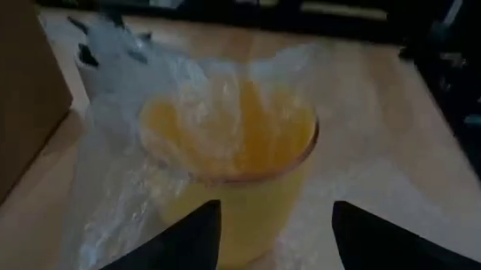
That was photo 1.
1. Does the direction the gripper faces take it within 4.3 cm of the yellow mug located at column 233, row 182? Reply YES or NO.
YES
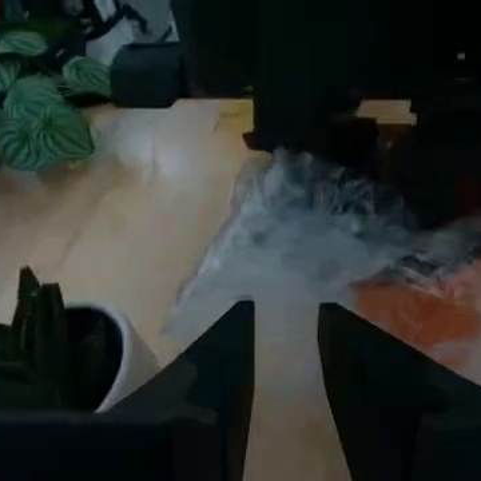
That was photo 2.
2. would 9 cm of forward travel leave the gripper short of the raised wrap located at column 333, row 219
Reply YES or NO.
NO
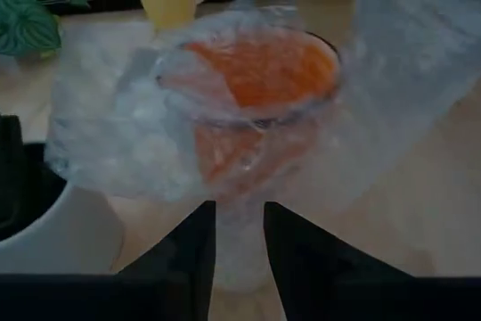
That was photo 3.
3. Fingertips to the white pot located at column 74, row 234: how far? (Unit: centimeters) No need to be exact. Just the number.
10
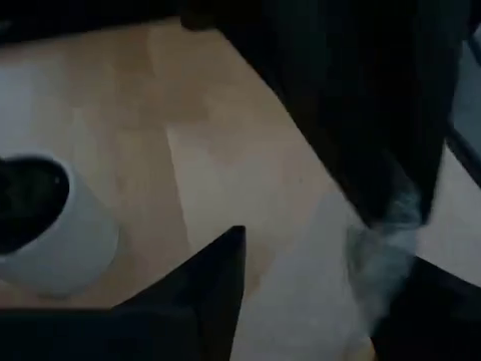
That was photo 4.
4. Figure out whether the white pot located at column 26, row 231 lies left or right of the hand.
left
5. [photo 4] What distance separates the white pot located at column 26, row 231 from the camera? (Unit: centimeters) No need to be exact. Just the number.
17
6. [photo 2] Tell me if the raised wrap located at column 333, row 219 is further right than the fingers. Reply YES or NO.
YES
